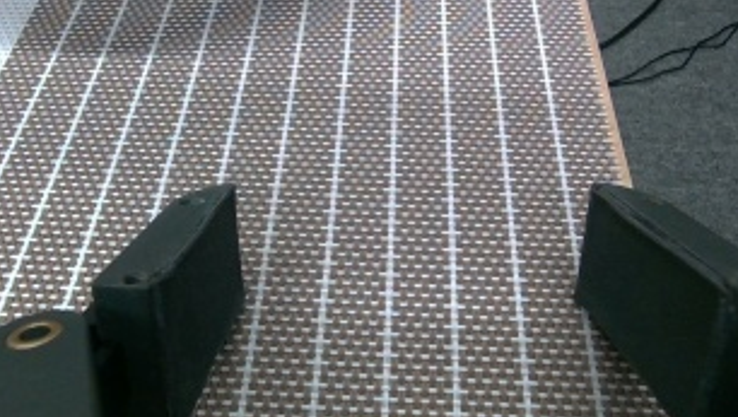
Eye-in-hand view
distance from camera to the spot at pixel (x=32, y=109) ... 5 inches.
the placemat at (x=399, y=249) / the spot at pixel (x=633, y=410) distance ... 2 inches.
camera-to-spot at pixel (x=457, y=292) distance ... 4 inches.
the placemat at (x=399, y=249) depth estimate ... 4 inches.
